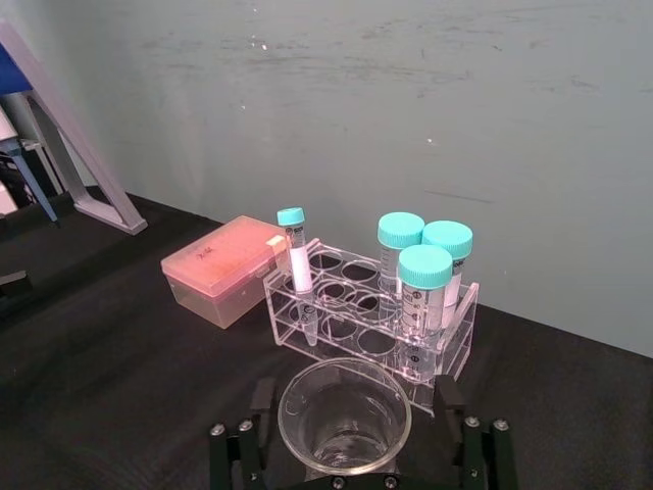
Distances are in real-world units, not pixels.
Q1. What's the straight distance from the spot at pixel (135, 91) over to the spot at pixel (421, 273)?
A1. about 103.1 cm

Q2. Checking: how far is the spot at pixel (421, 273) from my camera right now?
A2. about 24.6 cm

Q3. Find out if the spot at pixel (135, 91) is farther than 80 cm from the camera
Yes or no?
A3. yes

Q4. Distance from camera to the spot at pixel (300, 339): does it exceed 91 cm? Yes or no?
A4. no

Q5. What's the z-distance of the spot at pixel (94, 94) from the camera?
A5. about 113.5 cm

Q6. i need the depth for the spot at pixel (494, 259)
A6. about 67.2 cm

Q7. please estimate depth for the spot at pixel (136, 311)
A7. about 42.8 cm

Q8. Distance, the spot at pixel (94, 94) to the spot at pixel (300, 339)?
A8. about 112.3 cm

